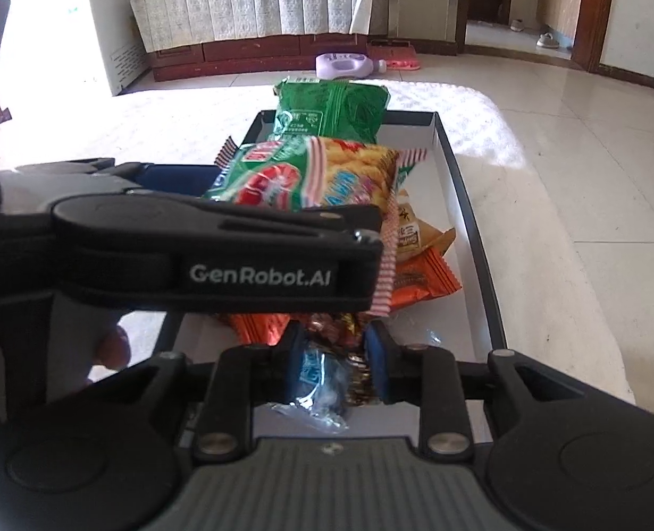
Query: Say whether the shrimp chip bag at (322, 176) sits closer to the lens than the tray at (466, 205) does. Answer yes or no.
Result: yes
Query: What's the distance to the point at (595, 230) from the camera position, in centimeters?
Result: roughly 93.1 centimeters
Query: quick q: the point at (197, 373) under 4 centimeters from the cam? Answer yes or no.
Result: no
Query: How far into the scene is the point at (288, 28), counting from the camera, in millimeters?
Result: roughly 1597 millimeters
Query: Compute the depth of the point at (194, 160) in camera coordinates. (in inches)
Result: roughly 14.5 inches
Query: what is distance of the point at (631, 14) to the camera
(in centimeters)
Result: roughly 154.7 centimeters
